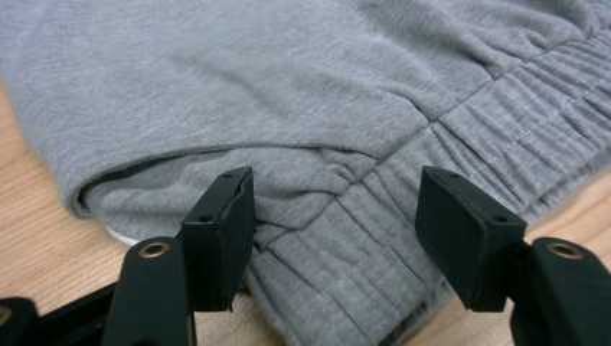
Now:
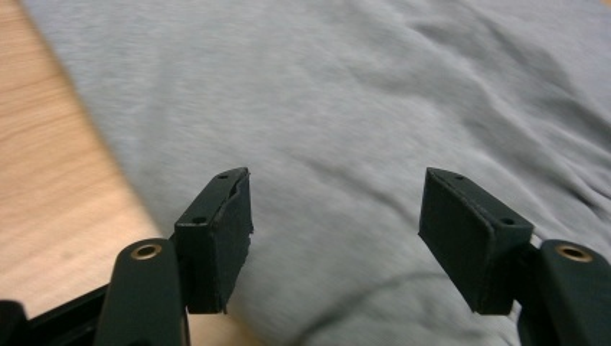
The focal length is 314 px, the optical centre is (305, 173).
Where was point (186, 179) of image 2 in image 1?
hidden
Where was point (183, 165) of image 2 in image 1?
hidden
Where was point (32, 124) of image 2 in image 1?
out of view
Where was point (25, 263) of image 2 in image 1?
out of view
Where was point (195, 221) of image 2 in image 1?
on the gripper
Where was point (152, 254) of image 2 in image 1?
on the gripper
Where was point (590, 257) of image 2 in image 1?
on the gripper
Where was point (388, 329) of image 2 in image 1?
out of view
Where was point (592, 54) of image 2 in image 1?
out of view
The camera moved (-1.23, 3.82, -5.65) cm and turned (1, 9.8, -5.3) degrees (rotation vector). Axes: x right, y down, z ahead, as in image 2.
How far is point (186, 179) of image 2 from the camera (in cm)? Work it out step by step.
Match in image 1: hidden, so can't triangulate
Estimated depth ≈ 14.7 cm
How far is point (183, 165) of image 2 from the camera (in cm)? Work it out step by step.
Match in image 1: hidden, so can't triangulate
Estimated depth ≈ 15.1 cm
